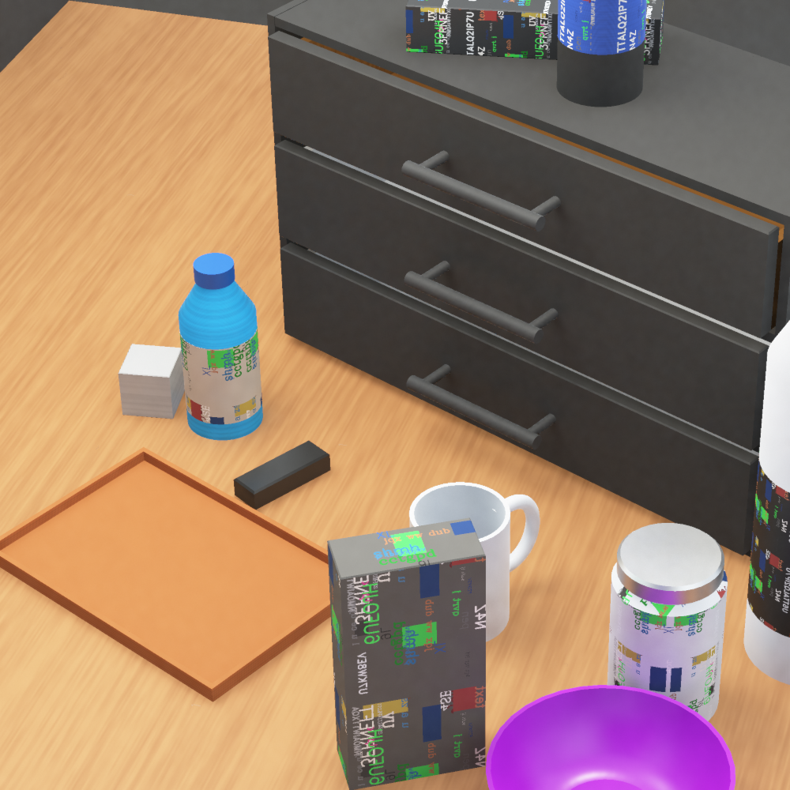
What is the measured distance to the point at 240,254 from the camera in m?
2.04

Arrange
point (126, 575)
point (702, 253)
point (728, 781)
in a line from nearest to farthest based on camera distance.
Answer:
point (728, 781)
point (702, 253)
point (126, 575)

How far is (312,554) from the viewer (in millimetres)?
1700

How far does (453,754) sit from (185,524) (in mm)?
317

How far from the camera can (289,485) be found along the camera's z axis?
5.775 ft

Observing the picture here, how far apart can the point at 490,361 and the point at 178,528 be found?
0.851 feet

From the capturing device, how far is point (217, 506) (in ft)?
5.74

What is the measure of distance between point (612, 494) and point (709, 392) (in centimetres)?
15.7

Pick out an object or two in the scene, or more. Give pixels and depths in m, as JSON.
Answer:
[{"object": "block", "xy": [282, 475], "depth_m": 1.754}, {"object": "bottle", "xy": [220, 353], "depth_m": 1.774}]

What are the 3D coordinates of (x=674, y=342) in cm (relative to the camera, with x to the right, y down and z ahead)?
(18.9, -3.6, 162.9)

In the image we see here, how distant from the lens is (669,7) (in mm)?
4248

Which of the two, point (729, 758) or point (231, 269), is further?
point (231, 269)

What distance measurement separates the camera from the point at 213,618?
1646mm

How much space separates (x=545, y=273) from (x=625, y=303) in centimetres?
6.9

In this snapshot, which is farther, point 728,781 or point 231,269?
point 231,269

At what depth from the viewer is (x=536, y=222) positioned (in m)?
1.62

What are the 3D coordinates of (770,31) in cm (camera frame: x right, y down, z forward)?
(65.1, -62.9, 416.3)

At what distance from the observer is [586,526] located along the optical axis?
5.661 feet
